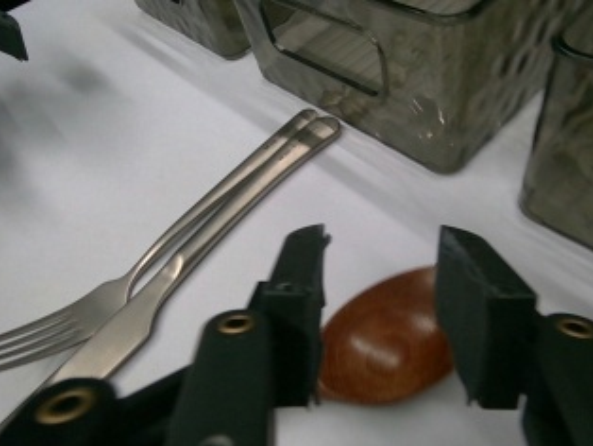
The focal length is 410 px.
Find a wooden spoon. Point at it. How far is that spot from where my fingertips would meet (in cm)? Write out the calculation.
Where the fingertips would meet: pixel (371, 250), depth ≈ 11.2 cm
Wooden spoon: pixel (384, 344), depth ≈ 13.5 cm
Ahead = object depth − fingertip depth = 13.5 − 11.2 = 2.3 cm
Right of the fingertips ≈ 0.6 cm
Down from the fingertips ≈ 3.2 cm
Straight-line distance = √(ahead² + right² + down²) = √(2.3² + 0.6² + 3.2²) = 4.0 cm
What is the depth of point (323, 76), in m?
0.205
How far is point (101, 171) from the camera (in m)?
0.241
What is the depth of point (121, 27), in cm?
34.5
